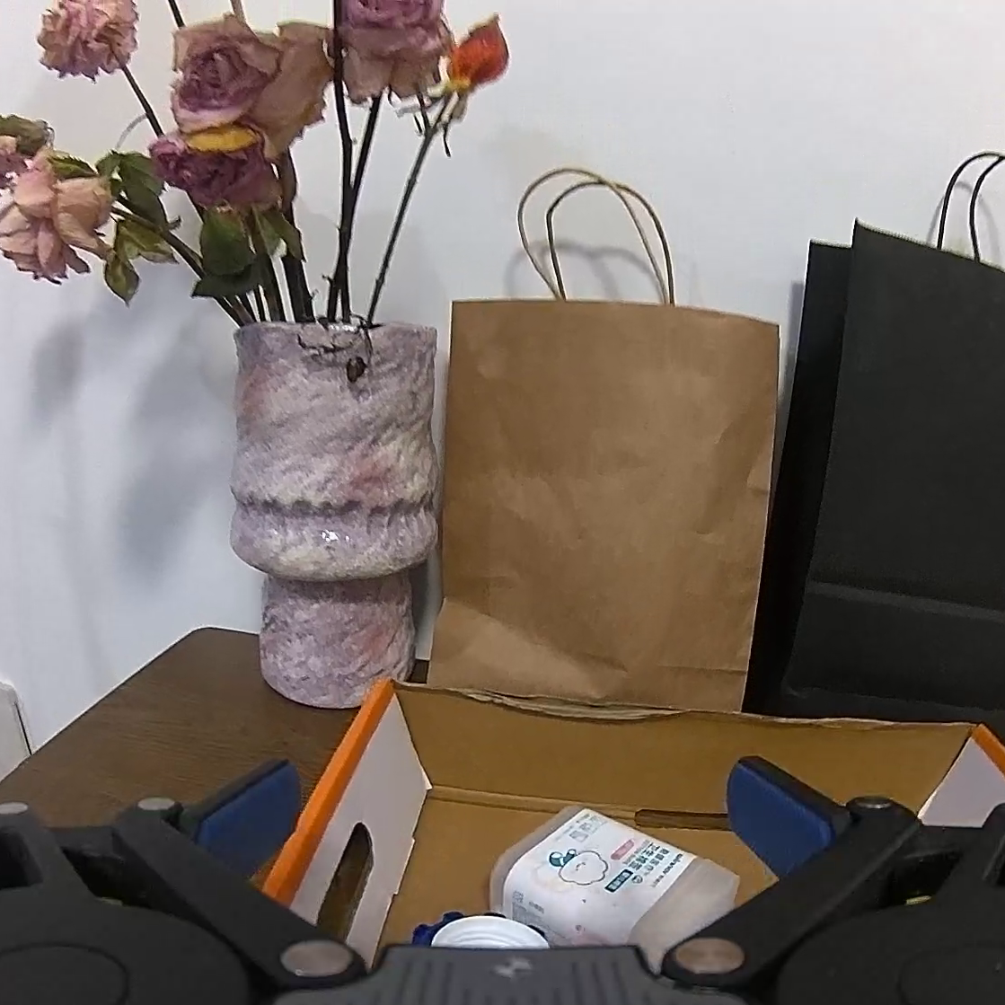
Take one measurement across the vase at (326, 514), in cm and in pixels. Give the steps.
True size ≈ 12.6 cm
Edges: (235, 513), (436, 517)
Apparent size = √((436 − 235)² + (517 − 513)²) = 201 px
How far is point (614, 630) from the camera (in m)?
0.410
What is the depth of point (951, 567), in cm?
32.5
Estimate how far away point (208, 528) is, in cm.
52.6
